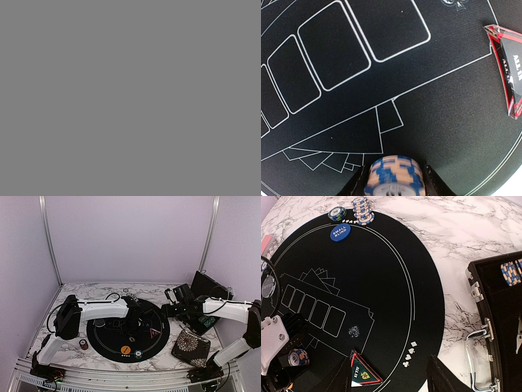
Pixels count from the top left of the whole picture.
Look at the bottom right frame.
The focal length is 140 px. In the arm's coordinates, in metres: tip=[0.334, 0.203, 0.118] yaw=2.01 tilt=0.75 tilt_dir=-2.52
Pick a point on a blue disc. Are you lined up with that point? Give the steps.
Blue disc: at (340, 232)
Where the gripper would land if lowered vertically: (401, 348)
Error right in the image ≈ -0.118 m
Error up in the image ≈ 0.224 m
Image right, in the arm's axes = (cos(yaw), sin(yaw)) = (cos(2.01), sin(2.01)) = (-0.425, 0.905)
Image up, in the arm's axes = (-sin(yaw), cos(yaw)) = (-0.905, -0.425)
Move = error right × image right + error up × image up = -0.118 × (-0.425, 0.905) + 0.224 × (-0.905, -0.425) = (-0.153, -0.202) m
New position = tip + move = (0.334, 0.203) + (-0.153, -0.202) = (0.181, 0.001) m
Length of the move = √((-0.153)² + (-0.202)²) = 0.253 m
Lined up (within 0.02 m)? 0.253 ≥ 0.02, so no
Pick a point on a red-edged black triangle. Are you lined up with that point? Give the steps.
Red-edged black triangle: at (363, 374)
Where the gripper would land if lowered vertically: (401, 348)
Error right in the image ≈ -0.059 m
Error up in the image ≈ -0.043 m
Image right, in the arm's axes = (cos(yaw), sin(yaw)) = (cos(2.01), sin(2.01)) = (-0.425, 0.905)
Image up, in the arm's axes = (-sin(yaw), cos(yaw)) = (-0.905, -0.425)
Move = error right × image right + error up × image up = -0.059 × (-0.425, 0.905) + (-0.043) × (-0.905, -0.425) = (0.064, -0.035) m
New position = tip + move = (0.334, 0.203) + (0.064, -0.035) = (0.398, 0.168) m
Length of the move = √(0.064² + (-0.035)²) = 0.073 m
Lined up (within 0.02 m)? 0.073 ≥ 0.02, so no
